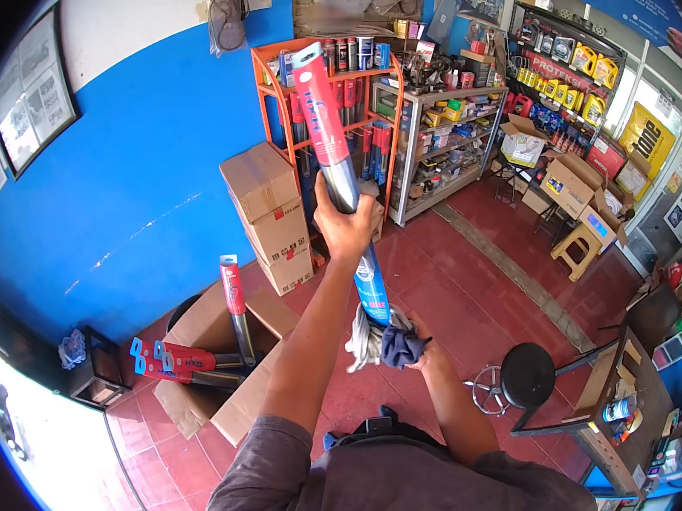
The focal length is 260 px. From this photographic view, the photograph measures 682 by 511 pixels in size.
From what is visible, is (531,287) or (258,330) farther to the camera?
(531,287)

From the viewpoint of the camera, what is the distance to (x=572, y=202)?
1.525 meters

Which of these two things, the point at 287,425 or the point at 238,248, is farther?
the point at 238,248

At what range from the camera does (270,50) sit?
35.86 inches

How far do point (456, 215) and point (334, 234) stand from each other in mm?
2136

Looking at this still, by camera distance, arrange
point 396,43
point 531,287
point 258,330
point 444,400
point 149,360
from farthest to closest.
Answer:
point 531,287 → point 396,43 → point 258,330 → point 149,360 → point 444,400

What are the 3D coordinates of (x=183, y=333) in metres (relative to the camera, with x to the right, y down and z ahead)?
(-0.589, 0.286, 0.815)

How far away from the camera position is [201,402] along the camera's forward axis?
0.758m

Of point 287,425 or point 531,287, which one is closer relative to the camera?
point 287,425

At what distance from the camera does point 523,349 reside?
964 mm

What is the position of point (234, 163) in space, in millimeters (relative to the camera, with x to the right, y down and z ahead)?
(-567, -483, 1242)

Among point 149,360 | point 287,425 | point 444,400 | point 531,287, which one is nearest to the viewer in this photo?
point 287,425

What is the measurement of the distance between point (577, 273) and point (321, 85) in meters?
2.610

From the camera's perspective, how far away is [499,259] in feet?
6.309

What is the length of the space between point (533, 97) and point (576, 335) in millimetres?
2940

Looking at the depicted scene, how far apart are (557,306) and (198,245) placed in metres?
2.765

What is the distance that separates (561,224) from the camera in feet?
6.648

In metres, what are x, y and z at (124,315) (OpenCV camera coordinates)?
(-1.676, 0.457, 1.461)

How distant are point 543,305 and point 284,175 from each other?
209.0 centimetres

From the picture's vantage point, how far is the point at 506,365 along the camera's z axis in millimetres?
944

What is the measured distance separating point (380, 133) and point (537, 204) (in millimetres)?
2052

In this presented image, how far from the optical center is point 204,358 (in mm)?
806

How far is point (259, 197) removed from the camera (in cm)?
113.4
